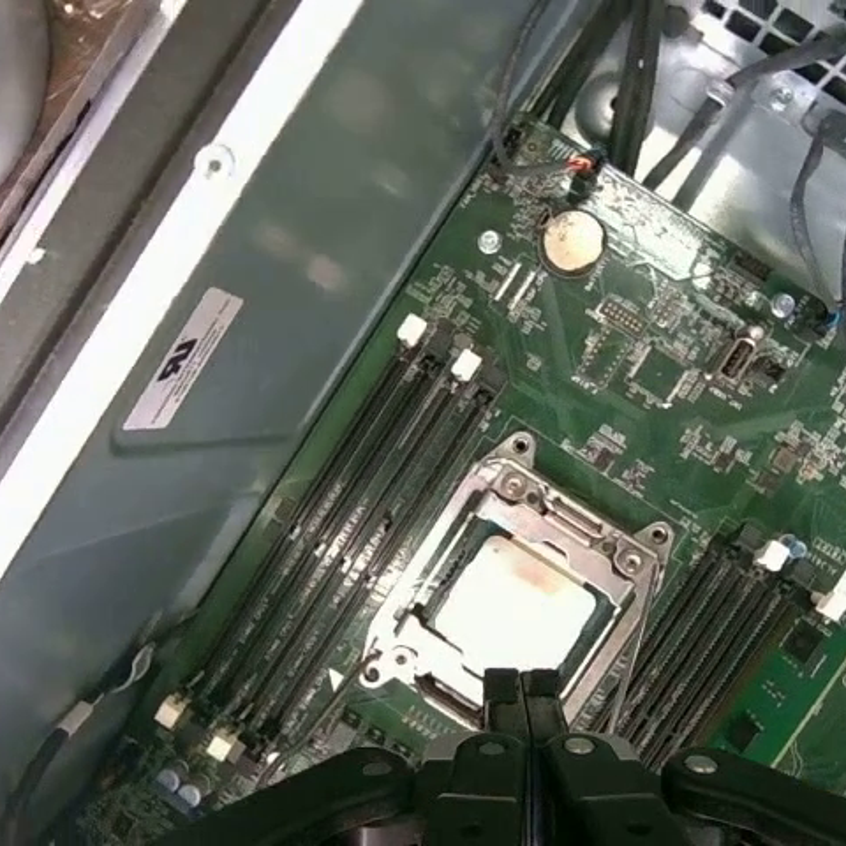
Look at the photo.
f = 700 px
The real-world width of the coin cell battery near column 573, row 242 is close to 0.020 m.
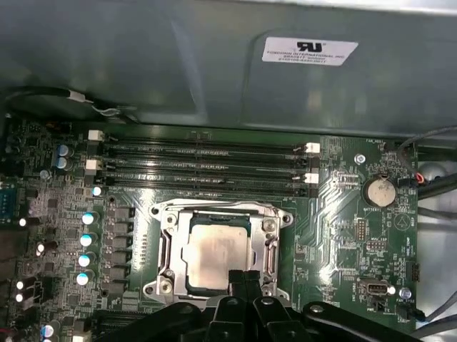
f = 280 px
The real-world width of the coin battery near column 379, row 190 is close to 0.023 m.
